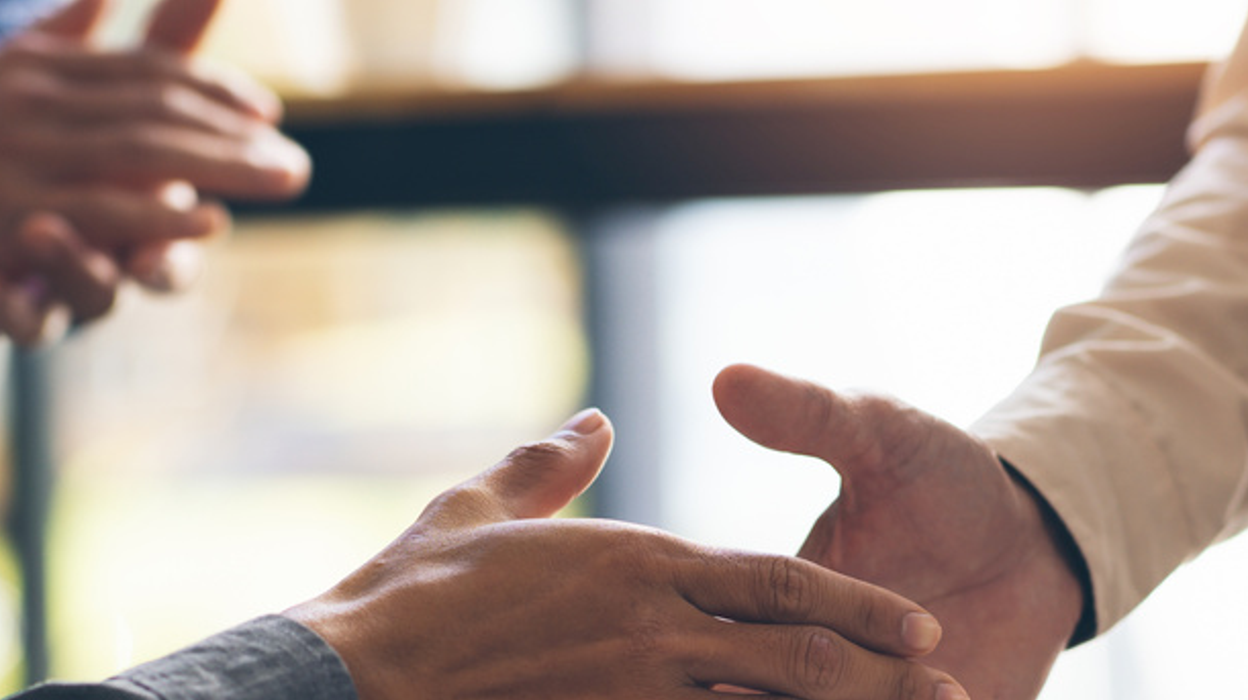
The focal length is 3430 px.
From where the picture was taken, the wooden beam is about 1.7 m away.
